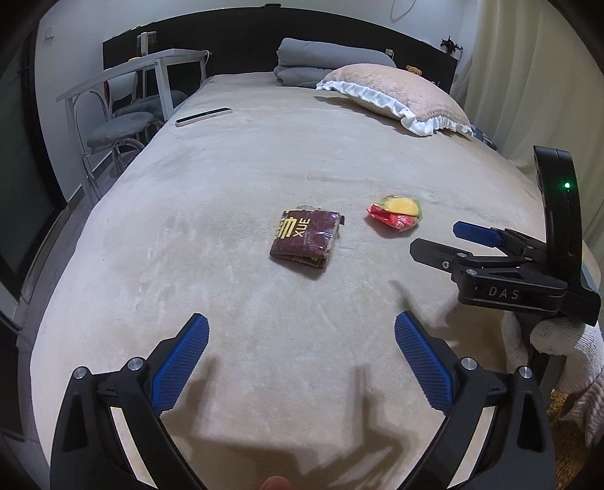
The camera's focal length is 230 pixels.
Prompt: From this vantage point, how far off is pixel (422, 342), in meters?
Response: about 0.084 m

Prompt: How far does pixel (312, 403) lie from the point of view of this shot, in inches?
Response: about 5.0 in

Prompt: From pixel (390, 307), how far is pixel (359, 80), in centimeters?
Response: about 71.8 cm

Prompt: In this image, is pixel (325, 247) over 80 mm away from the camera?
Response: yes

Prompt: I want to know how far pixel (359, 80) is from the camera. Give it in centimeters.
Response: about 57.7 cm

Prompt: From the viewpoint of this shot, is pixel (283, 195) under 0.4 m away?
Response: yes

